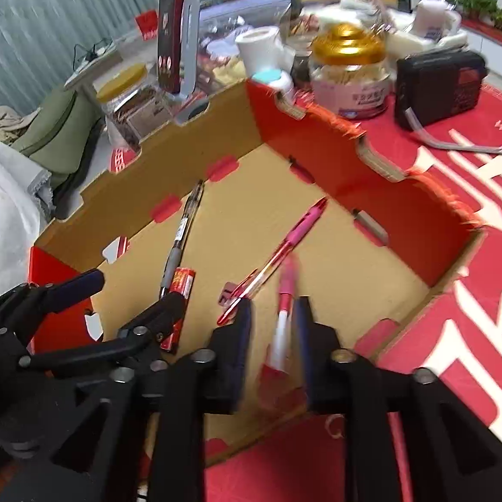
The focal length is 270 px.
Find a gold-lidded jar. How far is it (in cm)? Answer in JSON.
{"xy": [349, 75], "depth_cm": 24.6}
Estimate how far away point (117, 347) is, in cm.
9.6
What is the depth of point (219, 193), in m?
0.275
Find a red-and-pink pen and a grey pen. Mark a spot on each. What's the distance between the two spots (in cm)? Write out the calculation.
Red-and-pink pen: at (311, 217), depth ≈ 22.2 cm
Grey pen: at (191, 205), depth ≈ 26.3 cm
Offset across the image ≈ 11.8 cm
Depth offset = 26.3 − 22.2 = 4.1 cm
Total distance = √(offset across the image² + depth offset²) = √(11.8² + 4.1²) = 12.5 cm
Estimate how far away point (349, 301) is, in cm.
18.9
